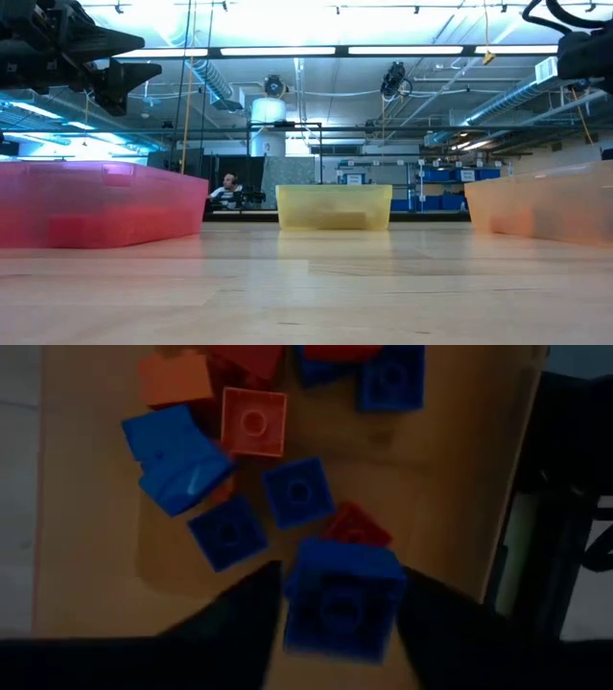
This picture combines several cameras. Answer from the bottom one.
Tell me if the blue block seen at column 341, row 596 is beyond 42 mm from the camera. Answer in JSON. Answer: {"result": true}
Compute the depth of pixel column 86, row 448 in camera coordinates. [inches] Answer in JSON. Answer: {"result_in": 6.8}
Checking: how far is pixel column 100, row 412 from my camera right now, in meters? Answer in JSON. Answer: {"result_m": 0.171}
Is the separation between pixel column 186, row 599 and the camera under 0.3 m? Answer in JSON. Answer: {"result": true}
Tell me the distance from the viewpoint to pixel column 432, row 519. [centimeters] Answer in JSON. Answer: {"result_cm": 19.6}
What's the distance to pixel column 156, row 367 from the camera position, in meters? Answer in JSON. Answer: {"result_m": 0.143}
